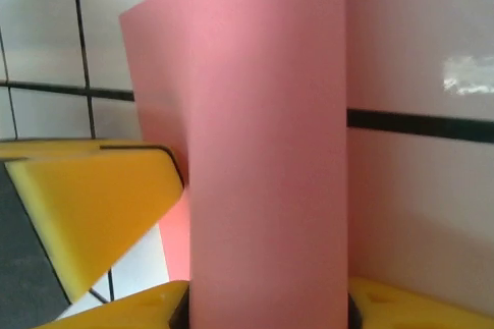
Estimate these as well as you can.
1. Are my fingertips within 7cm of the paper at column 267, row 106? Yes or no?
Yes
